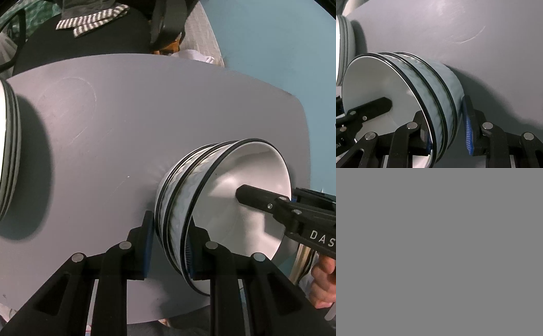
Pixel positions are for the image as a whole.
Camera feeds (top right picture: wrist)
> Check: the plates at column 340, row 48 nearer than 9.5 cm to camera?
no
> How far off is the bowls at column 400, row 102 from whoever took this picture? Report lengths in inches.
6.1 in
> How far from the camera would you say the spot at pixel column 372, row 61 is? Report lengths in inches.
4.7 in
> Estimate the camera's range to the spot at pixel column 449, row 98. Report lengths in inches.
4.2 in
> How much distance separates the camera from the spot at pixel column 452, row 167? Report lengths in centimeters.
18.5 cm
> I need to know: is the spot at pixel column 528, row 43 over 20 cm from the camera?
no
